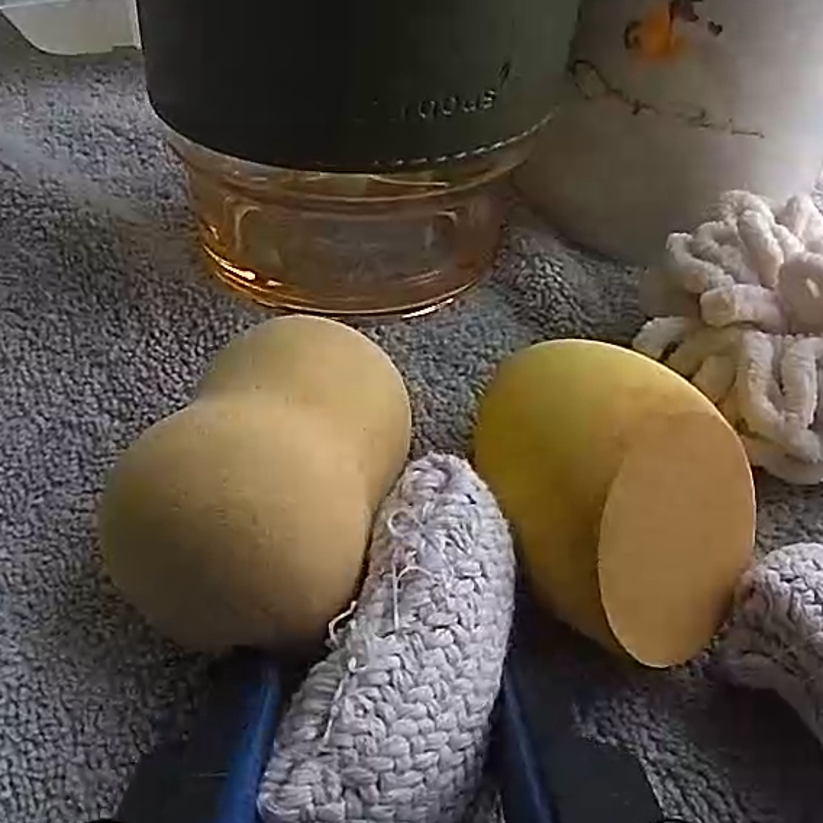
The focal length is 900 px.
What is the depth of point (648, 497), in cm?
11.7
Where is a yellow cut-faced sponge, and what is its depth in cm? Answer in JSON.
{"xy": [609, 499], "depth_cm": 11.5}
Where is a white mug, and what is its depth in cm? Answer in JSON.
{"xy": [722, 45], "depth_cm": 16.1}
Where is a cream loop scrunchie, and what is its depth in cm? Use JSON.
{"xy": [812, 349], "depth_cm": 14.3}
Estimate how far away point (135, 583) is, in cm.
11.7
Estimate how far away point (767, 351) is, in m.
0.146
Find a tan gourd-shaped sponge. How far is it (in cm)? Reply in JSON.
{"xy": [252, 487], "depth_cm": 11.1}
